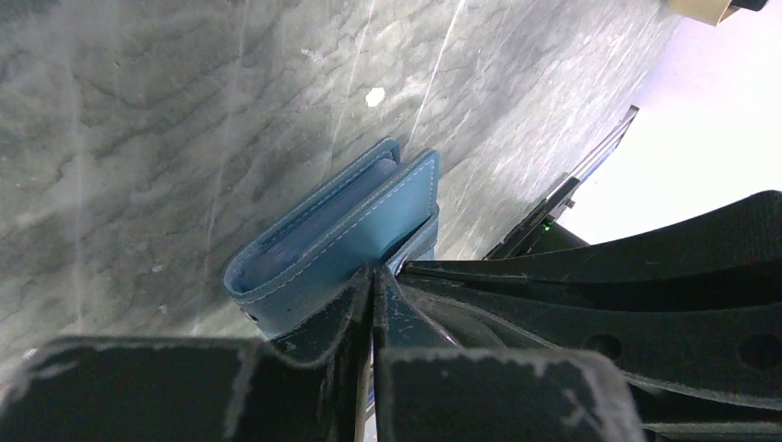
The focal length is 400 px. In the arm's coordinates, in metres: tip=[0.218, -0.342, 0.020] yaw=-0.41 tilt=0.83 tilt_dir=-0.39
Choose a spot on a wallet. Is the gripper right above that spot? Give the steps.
Wallet: at (362, 223)
Where the gripper would land: (341, 244)
Offset right in the picture ~ -0.003 m
Offset up in the picture ~ 0.030 m
Picture right, in the arm's axes = (cos(yaw), sin(yaw)) = (cos(-0.41), sin(-0.41)) = (0.917, -0.399)
Picture up, in the arm's axes = (-sin(yaw), cos(yaw)) = (0.399, 0.917)
Move = offset right * picture right + offset up * picture up = -0.003 * (0.917, -0.399) + 0.030 * (0.399, 0.917) = (0.009, 0.029) m
Target = tip + move = (0.218, -0.342) + (0.009, 0.029) = (0.227, -0.313) m
Length of the move = sqrt(0.009**2 + 0.029**2) = 0.030 m
Lined up (within 0.02 m)? 0.030 >= 0.02, so no
